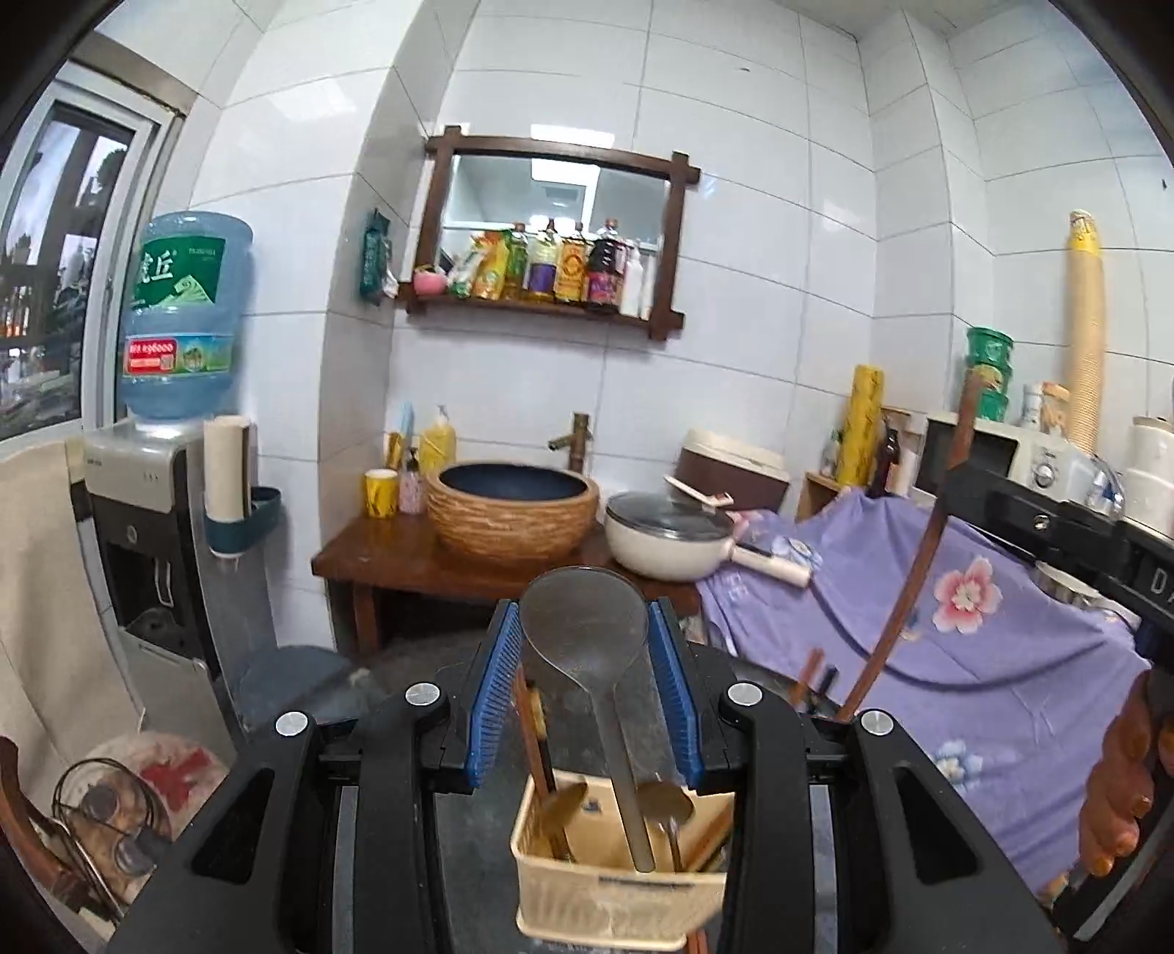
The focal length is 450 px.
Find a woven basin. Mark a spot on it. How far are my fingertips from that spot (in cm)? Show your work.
Where the fingertips would meet: at (585, 611), depth ≈ 13.1 cm
Woven basin: at (495, 511), depth ≈ 81.2 cm
Forward = object depth − fingertip depth = 81.2 − 13.1 = 68.1 cm
Right of the fingertips ≈ -16.6 cm
Down from the fingertips ≈ -0.2 cm
Straight-line distance = √(forward² + right² + down²) = √(68.1² + (-16.6)² + (-0.2)²) = 70.1 cm
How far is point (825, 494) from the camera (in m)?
1.239
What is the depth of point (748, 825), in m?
0.046
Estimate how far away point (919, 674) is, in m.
0.615
